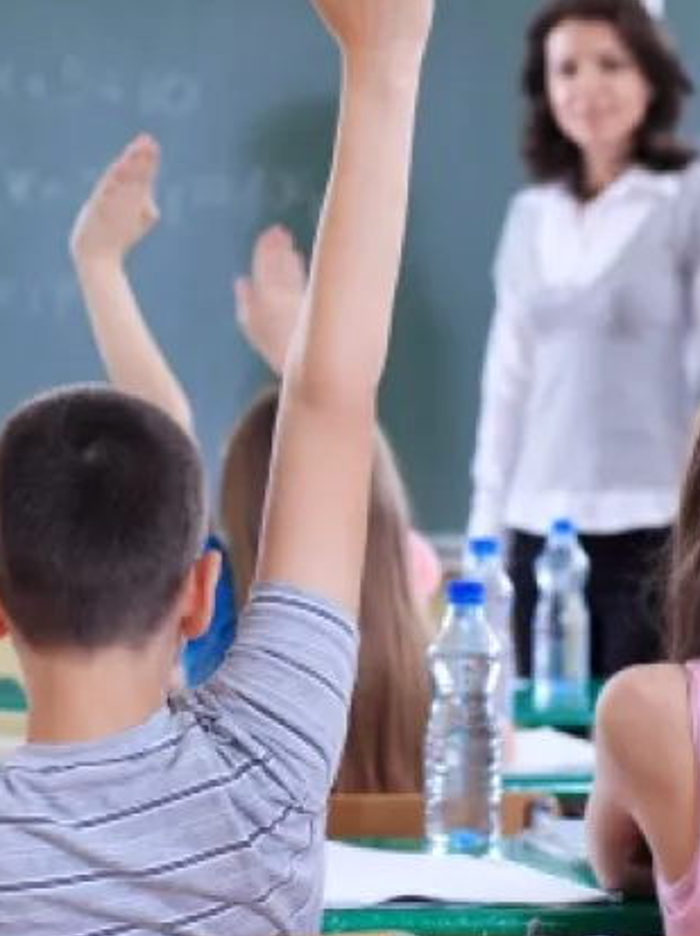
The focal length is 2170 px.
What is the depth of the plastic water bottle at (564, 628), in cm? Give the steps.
Opposite edges: (560, 517), (560, 715)
Physical size ~ 39.0 cm
Size in pixels = 715 - 517 = 198 px
Depth = focal length * physical size / size in pixels = 2170 * 39.0 / 198 = 427.4 cm
